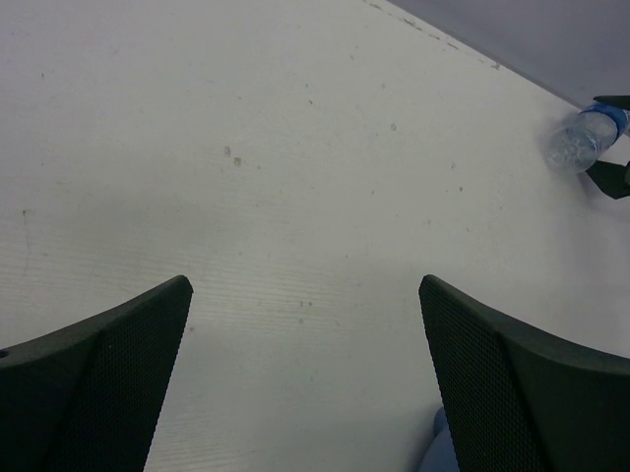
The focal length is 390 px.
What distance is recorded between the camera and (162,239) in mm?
266

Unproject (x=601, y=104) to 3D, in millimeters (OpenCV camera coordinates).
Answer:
(416, -199, 562)

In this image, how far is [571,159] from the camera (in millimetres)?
537

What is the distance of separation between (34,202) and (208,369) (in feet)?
0.501

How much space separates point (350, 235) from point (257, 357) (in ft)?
0.438

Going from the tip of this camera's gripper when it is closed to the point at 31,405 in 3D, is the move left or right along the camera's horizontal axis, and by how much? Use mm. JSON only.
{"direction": "left", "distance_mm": 46}

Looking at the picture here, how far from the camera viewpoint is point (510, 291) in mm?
445

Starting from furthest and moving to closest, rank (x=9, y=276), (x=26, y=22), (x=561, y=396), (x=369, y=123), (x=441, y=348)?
(x=369, y=123), (x=26, y=22), (x=9, y=276), (x=441, y=348), (x=561, y=396)

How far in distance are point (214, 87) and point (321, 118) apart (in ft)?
0.327

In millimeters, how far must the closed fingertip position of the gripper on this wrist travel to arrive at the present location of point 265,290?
153

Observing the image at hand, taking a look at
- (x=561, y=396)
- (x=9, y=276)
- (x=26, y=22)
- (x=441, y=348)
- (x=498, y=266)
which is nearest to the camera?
(x=561, y=396)

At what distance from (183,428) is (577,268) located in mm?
534

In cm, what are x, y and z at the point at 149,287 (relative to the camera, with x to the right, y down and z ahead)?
(-11.6, 3.3, 25.6)

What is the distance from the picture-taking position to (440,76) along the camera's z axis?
0.459m

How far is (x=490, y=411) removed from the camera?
0.089 metres

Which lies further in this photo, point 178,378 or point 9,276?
point 178,378

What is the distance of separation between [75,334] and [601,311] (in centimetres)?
64.6

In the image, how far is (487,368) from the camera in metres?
0.091

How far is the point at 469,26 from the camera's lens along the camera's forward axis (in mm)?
504

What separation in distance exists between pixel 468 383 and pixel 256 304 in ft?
0.684

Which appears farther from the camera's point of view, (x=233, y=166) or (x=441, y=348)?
(x=233, y=166)

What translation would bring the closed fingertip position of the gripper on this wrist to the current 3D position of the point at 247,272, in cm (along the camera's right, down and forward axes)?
(-4.8, 0.1, 14.4)

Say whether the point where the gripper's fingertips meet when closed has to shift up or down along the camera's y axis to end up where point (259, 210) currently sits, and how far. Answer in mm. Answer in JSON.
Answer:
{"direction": "up", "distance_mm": 47}

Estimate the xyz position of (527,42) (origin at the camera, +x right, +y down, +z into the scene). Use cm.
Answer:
(28.9, -27.6, 53.3)

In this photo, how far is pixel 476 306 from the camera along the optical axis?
4.29 inches

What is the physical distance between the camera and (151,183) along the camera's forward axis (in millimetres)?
270

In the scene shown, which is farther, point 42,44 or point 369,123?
point 369,123
